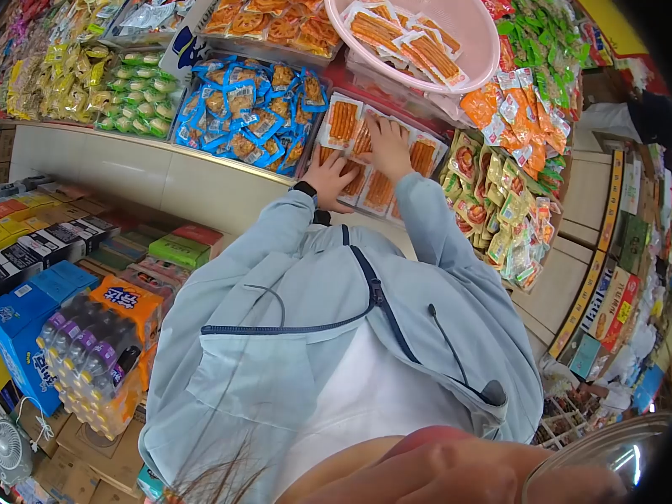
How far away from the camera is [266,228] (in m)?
0.390

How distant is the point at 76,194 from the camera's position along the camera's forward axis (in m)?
1.018

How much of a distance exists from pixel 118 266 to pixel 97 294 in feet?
0.791

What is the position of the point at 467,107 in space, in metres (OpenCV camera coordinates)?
(0.273, -0.289, 0.416)

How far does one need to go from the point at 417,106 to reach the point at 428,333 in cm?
50.0

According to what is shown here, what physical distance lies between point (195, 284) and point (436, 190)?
16.64 inches

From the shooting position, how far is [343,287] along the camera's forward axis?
24.1 centimetres

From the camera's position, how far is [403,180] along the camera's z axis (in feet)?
1.528

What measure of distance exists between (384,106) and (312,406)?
1.949 ft

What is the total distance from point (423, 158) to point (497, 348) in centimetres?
47.2

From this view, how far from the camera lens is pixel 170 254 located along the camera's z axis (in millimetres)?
943

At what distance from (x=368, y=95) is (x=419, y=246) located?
0.365 m

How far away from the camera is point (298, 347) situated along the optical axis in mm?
177

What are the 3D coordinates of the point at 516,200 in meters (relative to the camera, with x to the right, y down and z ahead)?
(0.455, -0.128, 0.526)

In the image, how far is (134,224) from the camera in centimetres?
106.4

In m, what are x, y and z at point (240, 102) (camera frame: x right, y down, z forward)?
(-0.178, -0.295, 0.420)

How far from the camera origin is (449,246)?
0.390 metres

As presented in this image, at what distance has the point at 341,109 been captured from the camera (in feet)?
1.645
